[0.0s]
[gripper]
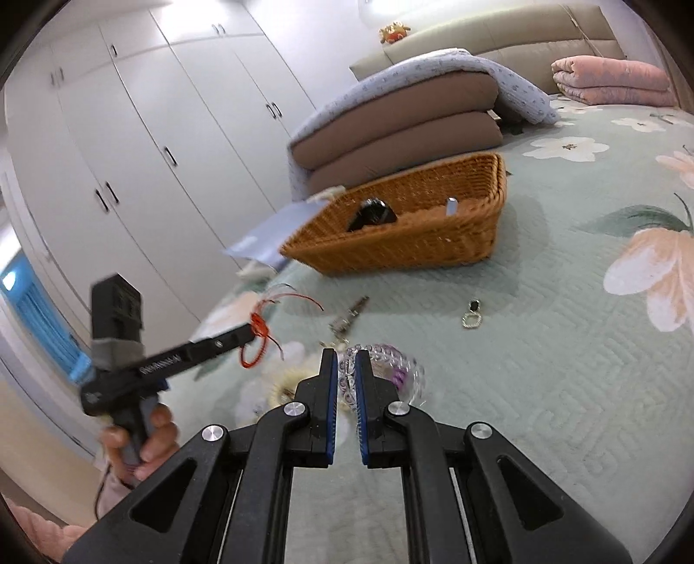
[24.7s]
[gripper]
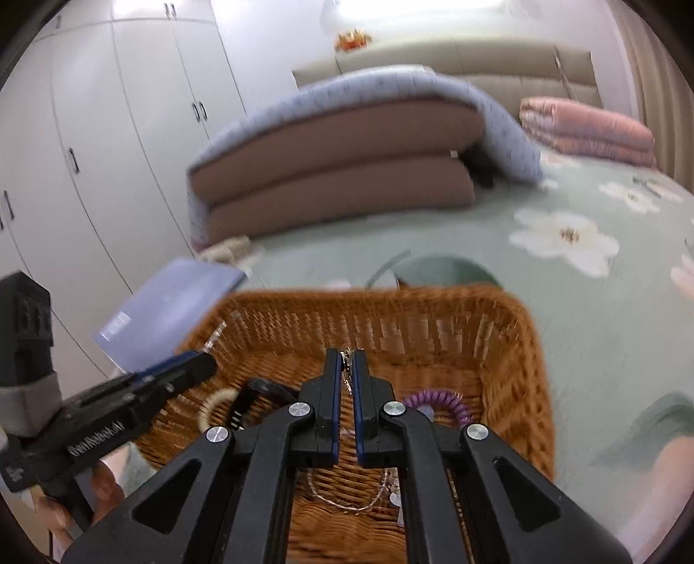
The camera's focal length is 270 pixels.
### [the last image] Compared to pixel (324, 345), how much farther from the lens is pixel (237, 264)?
about 25.8cm

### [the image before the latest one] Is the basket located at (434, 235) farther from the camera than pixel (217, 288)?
no

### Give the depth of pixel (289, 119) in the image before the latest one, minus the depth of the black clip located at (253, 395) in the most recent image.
143.9cm

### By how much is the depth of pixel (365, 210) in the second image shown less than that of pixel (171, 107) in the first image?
46.7cm

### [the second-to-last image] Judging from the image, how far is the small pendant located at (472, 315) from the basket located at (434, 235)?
about 7.6cm

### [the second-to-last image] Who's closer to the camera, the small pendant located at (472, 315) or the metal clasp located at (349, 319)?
the small pendant

